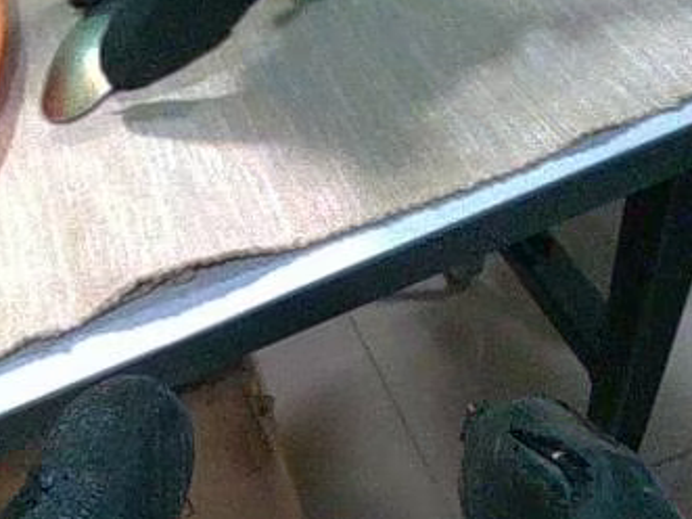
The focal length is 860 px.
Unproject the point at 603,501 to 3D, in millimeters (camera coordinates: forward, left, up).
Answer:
(71, -21, -20)

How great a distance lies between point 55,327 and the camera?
0.669ft

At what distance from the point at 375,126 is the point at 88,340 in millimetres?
94

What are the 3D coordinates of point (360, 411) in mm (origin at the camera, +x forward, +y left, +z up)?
(880, -14, -161)

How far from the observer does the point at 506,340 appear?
905 mm

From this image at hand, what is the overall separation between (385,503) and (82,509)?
2.604 ft

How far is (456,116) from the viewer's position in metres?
0.23

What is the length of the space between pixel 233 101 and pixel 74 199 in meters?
0.05

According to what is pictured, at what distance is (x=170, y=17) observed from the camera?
0.708 feet

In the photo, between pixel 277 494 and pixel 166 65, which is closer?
pixel 166 65

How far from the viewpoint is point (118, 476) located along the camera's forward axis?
0.07 meters

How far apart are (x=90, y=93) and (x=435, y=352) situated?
690 mm

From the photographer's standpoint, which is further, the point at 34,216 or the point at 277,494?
the point at 277,494

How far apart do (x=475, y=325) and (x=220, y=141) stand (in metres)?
0.71

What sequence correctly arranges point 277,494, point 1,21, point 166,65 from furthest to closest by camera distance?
point 277,494, point 1,21, point 166,65

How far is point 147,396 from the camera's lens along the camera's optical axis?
9.0 centimetres

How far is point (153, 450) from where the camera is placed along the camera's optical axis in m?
0.08

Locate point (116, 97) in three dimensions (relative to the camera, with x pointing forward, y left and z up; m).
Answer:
(0.256, 0.070, 0.049)

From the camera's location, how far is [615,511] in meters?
0.07

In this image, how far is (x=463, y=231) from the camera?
0.705 feet

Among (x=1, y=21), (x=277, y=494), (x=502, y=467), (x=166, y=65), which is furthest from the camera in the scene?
(x=277, y=494)

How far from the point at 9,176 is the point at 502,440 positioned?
19.5 centimetres
